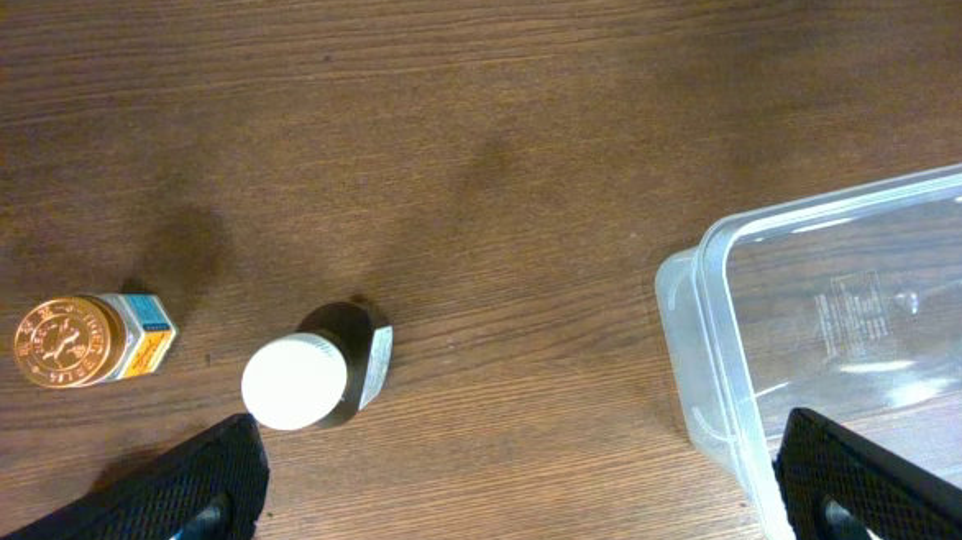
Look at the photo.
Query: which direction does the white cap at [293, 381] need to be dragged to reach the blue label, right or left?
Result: Left
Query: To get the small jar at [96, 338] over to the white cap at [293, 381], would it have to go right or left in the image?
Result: Right
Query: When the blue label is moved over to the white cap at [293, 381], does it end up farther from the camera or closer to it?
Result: Closer
